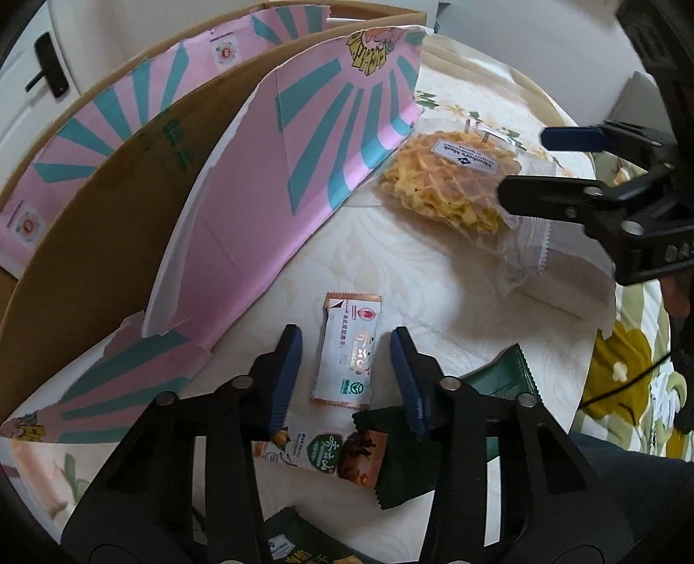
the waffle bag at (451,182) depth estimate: 0.132 m
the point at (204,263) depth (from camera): 0.082 m
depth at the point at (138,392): 0.078 m
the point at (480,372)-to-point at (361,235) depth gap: 0.037 m
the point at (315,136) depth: 0.104 m
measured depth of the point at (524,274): 0.121 m
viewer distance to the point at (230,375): 0.114 m
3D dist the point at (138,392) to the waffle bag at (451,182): 0.185 m
